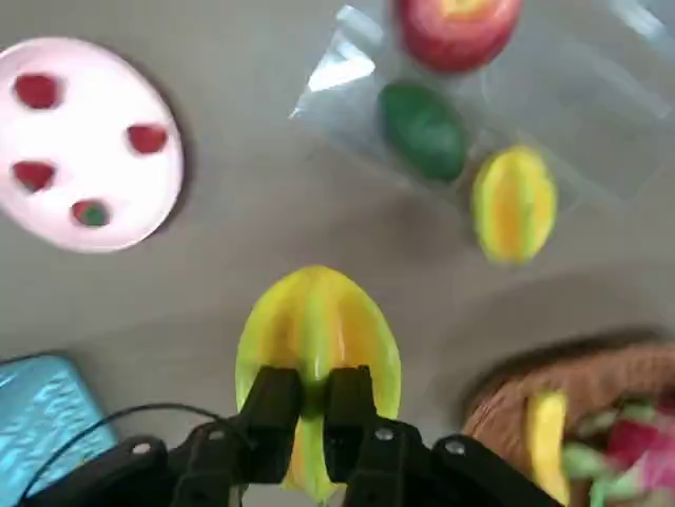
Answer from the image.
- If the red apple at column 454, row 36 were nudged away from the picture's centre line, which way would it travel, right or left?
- Right
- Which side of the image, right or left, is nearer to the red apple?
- Right
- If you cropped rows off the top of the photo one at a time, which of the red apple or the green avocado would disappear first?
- The red apple
